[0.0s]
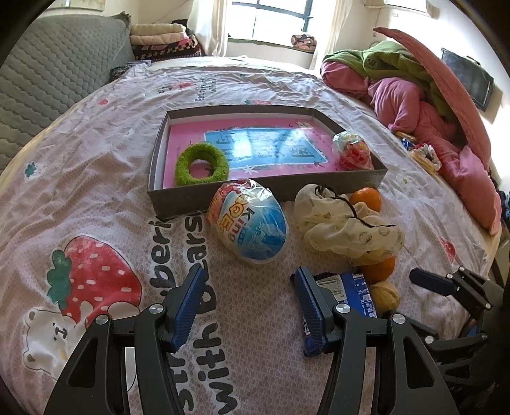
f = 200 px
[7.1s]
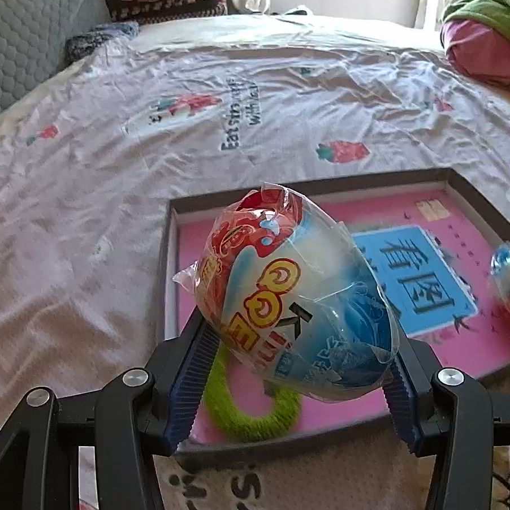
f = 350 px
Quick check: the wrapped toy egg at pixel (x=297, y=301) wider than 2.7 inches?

No

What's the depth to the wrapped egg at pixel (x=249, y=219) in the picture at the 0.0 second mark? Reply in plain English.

The distance between the lens and the wrapped egg at pixel (x=249, y=219) in the picture at the 0.0 second mark is 4.9 inches.

